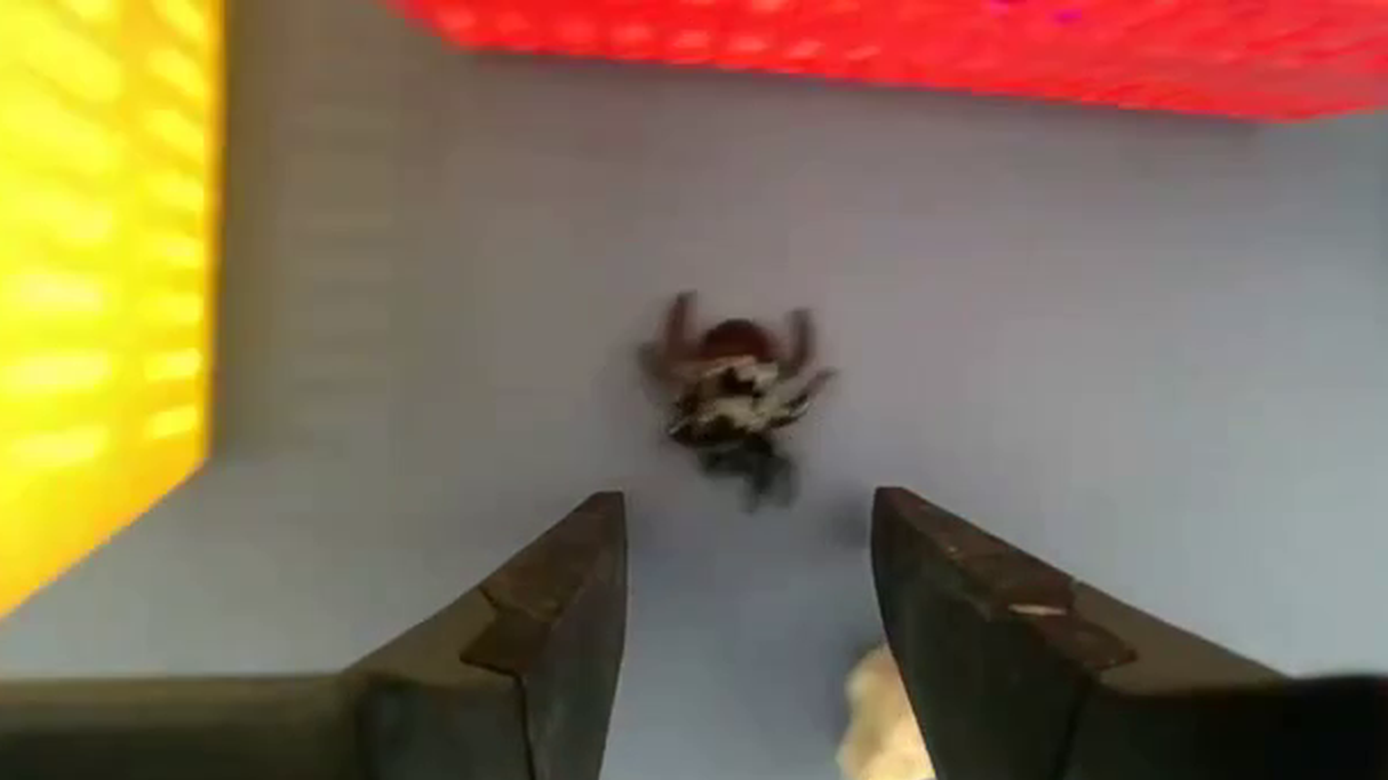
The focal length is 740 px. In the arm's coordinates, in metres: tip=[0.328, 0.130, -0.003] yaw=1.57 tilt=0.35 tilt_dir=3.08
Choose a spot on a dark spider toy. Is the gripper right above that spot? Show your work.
Dark spider toy: at (732, 410)
Spot straight below the gripper: (744, 537)
Error right in the picture ≈ -0.002 m
Error up in the picture ≈ 0.019 m
Picture right, in the arm's axes = (cos(yaw), sin(yaw)) = (cos(1.57), sin(1.57)) = (0.001, 1.000)
Picture up, in the arm's axes = (-sin(yaw), cos(yaw)) = (-1.000, 0.001)
Move = error right · picture right + error up · picture up = -0.002 · (0.001, 1.000) + 0.019 · (-1.000, 0.001) = (-0.019, -0.002) m
Target = tip + move = (0.328, 0.130) + (-0.019, -0.002) = (0.309, 0.128) m
Length of the move = √((-0.019)² + (-0.002)²) = 0.019 m
Lined up (within 0.02 m)? 0.019 < 0.02, so yes
